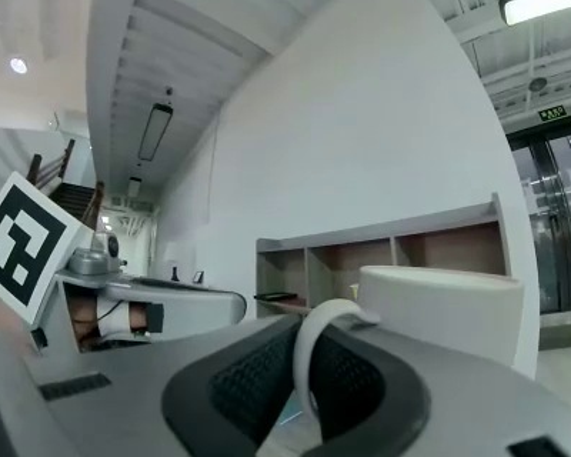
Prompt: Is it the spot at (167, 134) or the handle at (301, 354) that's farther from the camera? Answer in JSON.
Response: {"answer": "spot at (167, 134)"}

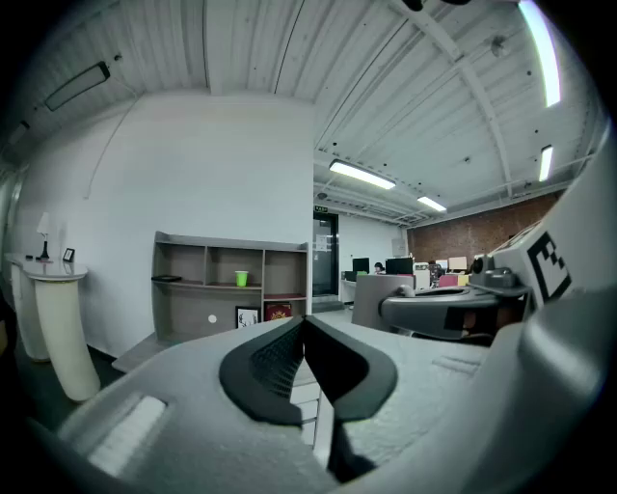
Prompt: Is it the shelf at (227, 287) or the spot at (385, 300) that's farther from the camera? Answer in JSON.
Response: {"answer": "shelf at (227, 287)"}

